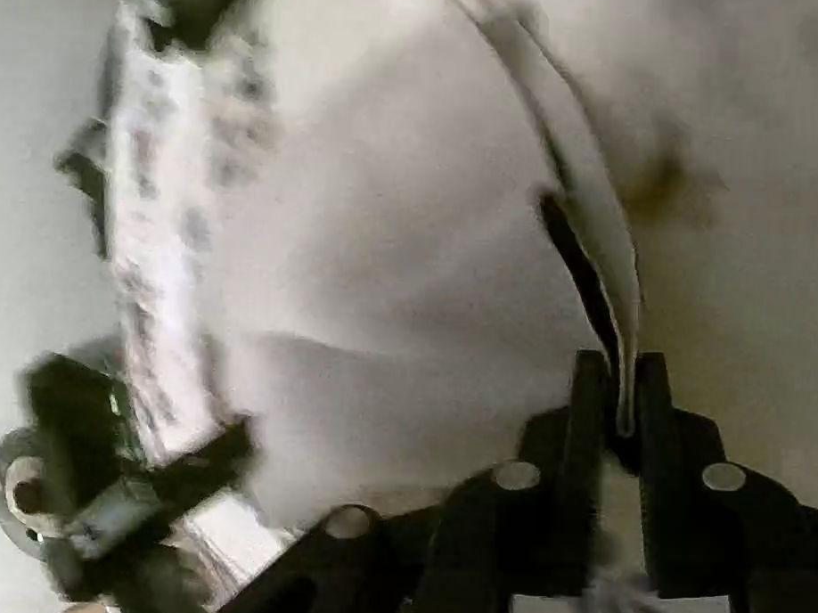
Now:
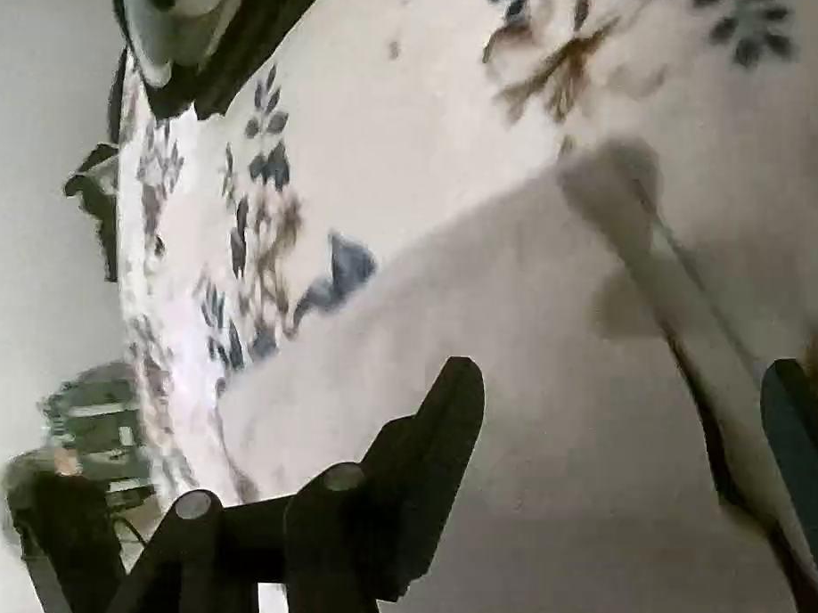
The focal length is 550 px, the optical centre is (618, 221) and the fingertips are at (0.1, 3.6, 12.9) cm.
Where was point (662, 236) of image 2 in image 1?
[546, 70]
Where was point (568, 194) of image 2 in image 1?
[475, 51]
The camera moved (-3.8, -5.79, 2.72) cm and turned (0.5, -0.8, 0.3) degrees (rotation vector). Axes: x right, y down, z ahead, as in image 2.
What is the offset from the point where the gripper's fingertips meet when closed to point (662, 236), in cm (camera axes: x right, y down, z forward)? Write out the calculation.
In image 1: (546, 70)
Lens distortion: small
Without the rotation = (546, 70) rotated by (-0.5, 0.8, -0.3) degrees = (553, 76)
Parallax in y = 76 - 236 = -160 px
Pixels from centre = 76 - 221 = -145 px
Depth = (focal length * move down - pixels from centre * move ahead) / parallax = (550 * (-5.79) - (-145) * 2.72) / (-160) = (-3184.5 - (-394.4)) / (-160) = -2790.1 / (-160) = 17.4 cm
Right of the camera = (x - centre x) * depth / focal length = (662 - 618) * 17.4 / 550 = 1.4 cm
Down from the camera = (y - centre y) * depth / focal length = (236 - 221) * 17.4 / 550 = 0.5 cm
Offset = (right, down, depth) - fingertips = (1.4, 0.5, 17.4) - (0.1, 3.6, 12.9) = (1.3, -3.1, 4.5) cm
Would the fingertips close on that exact spot? no
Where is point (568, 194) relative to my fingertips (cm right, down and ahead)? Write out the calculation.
In image 1: (475, 51)
Lens distortion: small
Without the rotation = (475, 51) rotated by (-0.5, 0.8, -0.3) degrees = (483, 58)
Parallax in y = 58 - 194 = -136 px
Pixels from centre = 58 - 221 = -163 px
Depth = (focal length * move down - pixels from centre * move ahead) / parallax = (550 * (-5.79) - (-163) * 2.72) / (-136) = (-3184.5 - (-443.36)) / (-136) = -2741.14 / (-136) = 20.2 cm
Right of the camera = (x - centre x) * depth / focal length = (568 - 618) * 20.2 / 550 = -1.8 cm
Down from the camera = (y - centre y) * depth / focal length = (194 - 221) * 20.2 / 550 = -1.0 cm
Offset = (right, down, depth) - fingertips = (-1.8, -1.0, 20.2) - (0.1, 3.6, 12.9) = (-1.9, -4.6, 7.3) cm
Would the fingertips close on that exact spot? no
